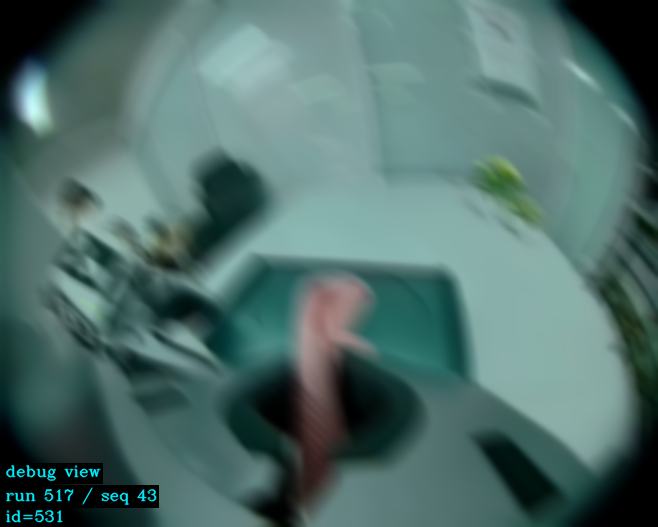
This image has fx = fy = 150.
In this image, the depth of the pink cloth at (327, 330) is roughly 0.09 metres.
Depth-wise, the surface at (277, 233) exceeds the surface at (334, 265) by 0.28 metres.
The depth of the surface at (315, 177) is 0.82 metres.
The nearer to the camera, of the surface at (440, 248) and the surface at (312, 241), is the surface at (440, 248).
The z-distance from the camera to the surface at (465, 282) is 0.19 metres.
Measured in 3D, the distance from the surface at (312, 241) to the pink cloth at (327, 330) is 0.30 metres.
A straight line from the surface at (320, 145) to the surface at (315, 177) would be 0.18 metres long.
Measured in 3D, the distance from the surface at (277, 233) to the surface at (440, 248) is 0.43 metres.
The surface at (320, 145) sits 0.69 metres from the camera.
